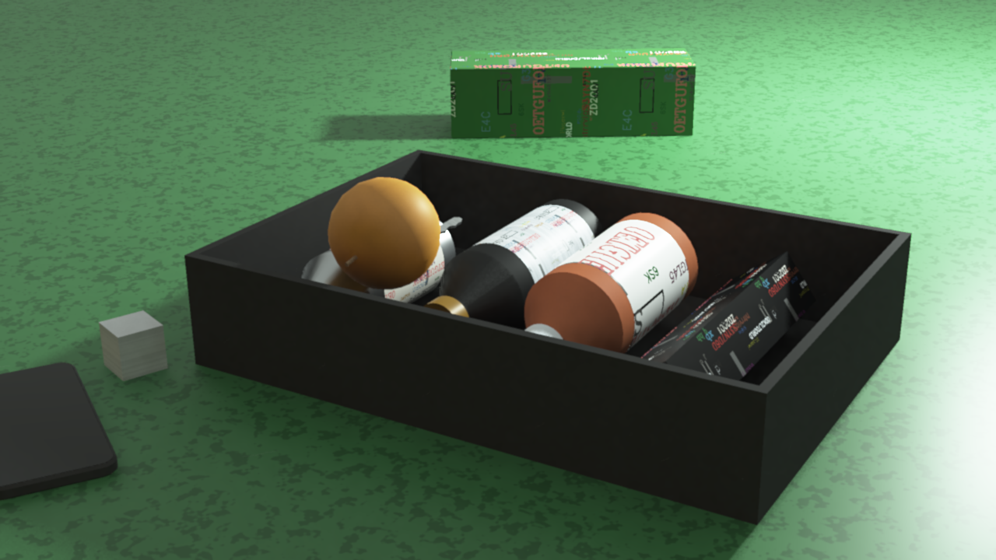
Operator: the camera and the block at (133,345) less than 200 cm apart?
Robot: yep
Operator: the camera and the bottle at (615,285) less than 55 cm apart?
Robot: nope
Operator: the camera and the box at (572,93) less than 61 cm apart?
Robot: nope
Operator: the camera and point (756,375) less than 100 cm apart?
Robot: yep
